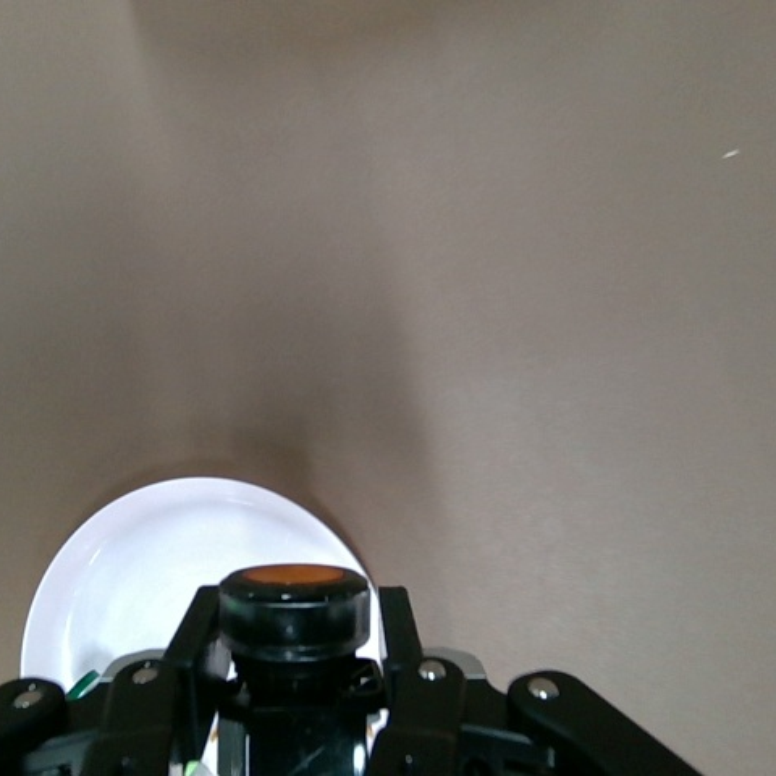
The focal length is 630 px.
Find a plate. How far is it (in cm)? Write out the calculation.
Pixel: (115, 594)
Opposite edges: (27, 617), (306, 512)
Apparent size = √((306 - 27)² + (617 - 512)²) = 298 px
Actual size ≈ 14.9 cm
Depth = focal length × actual size / apparent size = 630 × 14.9 / 298 = 31.5 cm
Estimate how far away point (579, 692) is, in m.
0.107
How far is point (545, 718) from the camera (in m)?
0.100
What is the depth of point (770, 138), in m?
0.298
